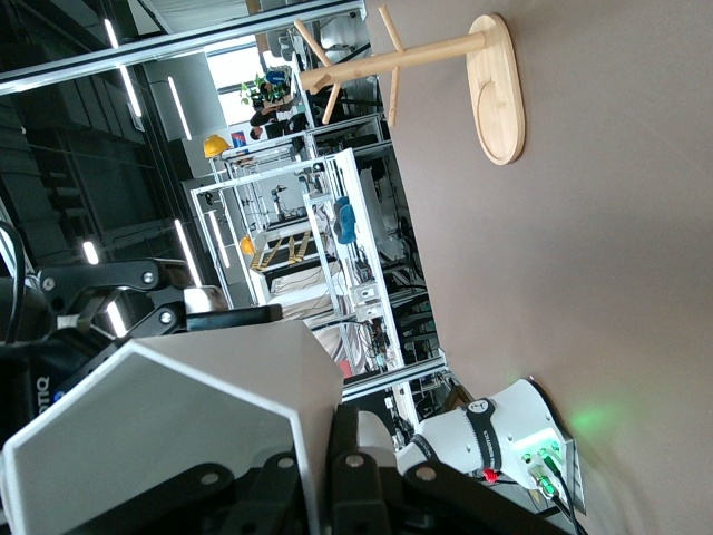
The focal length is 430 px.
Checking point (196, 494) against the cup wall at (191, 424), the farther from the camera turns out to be the cup wall at (191, 424).
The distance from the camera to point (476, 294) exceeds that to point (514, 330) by 16 centimetres.
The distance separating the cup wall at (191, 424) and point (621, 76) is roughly 50 centimetres.
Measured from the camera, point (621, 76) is 44 centimetres away.
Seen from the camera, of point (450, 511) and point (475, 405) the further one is point (475, 405).
